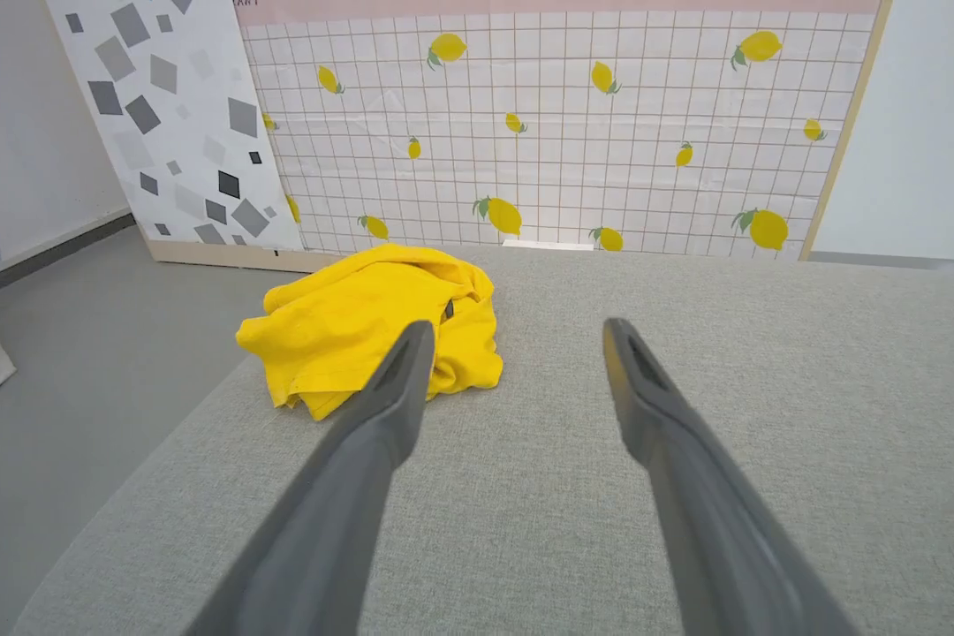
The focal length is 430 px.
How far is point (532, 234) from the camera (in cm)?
102.3
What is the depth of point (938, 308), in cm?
36.2
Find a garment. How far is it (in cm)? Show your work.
Pixel: (361, 319)
Edge pixels: (248, 351), (493, 305)
Span in pixels = √((493 - 248)² + (351 - 305)²) = 249 px
Real span ≈ 17.1 cm
Distance = focal length · real span / span in pixels = 430 · 17.1 / 249 = 29.5 cm
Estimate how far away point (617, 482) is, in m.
0.238
